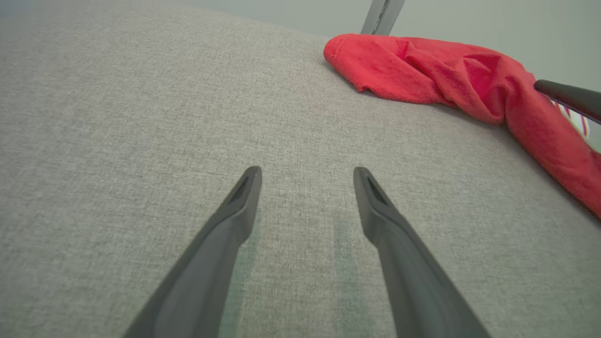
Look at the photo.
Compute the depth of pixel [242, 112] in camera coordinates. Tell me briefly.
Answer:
From where the picture was taken, pixel [242, 112] is about 16.7 centimetres away.
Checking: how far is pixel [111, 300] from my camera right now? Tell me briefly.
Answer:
From where the picture was taken, pixel [111, 300] is about 8.7 centimetres away.
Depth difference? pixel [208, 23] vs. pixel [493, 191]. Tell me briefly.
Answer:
Subtracting the depth of pixel [493, 191] from that of pixel [208, 23] gives 9.1 centimetres.
